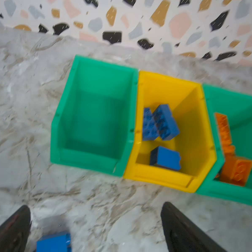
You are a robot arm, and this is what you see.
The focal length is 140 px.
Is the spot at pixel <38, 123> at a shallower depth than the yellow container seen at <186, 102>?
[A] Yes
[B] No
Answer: A
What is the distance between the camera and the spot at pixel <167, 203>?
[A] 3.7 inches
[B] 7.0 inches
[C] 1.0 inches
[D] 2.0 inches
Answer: A
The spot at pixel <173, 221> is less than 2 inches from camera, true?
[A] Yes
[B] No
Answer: B
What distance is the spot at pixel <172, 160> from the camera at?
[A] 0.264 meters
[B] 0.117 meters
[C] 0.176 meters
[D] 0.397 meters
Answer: A
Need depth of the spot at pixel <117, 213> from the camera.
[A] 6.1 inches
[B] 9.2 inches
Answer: B
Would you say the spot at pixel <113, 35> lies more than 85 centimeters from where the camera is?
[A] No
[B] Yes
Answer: A
